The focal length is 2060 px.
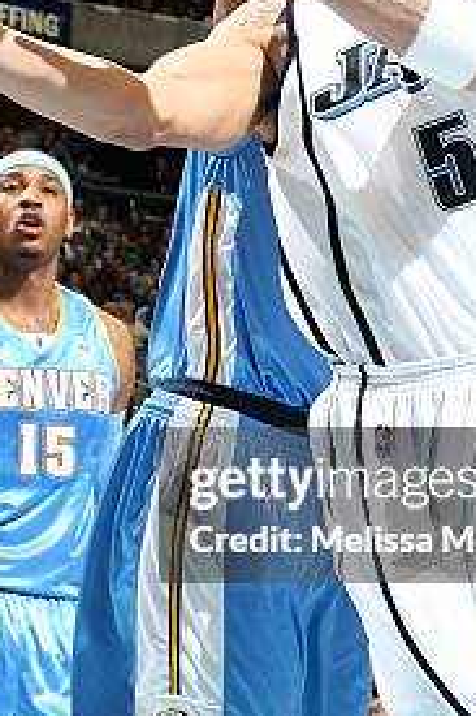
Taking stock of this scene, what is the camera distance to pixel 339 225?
3622 mm

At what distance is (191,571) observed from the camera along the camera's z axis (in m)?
3.85

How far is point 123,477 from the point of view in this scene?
13.4 feet

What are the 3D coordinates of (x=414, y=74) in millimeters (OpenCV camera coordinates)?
(309, -495, 3571)

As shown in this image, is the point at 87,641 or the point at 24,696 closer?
the point at 87,641

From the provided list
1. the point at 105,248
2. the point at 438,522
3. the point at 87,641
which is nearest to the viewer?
the point at 438,522

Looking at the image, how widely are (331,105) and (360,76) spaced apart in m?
0.07

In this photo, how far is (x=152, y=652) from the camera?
3.90 metres

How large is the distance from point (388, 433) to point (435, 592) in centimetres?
30

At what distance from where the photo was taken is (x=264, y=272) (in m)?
3.98

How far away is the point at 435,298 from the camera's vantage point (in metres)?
3.55

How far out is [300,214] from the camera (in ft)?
12.1

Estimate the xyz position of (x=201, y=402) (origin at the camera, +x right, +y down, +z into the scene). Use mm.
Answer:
(-70, 85, 3983)

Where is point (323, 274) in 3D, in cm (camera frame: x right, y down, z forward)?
(15, -15, 368)

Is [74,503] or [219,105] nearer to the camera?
[219,105]

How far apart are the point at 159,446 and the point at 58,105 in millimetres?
855

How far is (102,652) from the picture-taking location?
4.09 m

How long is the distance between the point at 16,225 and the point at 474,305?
2182 mm

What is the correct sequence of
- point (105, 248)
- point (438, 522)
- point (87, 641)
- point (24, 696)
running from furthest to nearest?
point (105, 248), point (24, 696), point (87, 641), point (438, 522)

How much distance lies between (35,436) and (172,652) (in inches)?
65.3

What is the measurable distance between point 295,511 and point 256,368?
29 cm

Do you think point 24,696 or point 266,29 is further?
point 24,696

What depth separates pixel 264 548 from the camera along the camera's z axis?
3880 millimetres
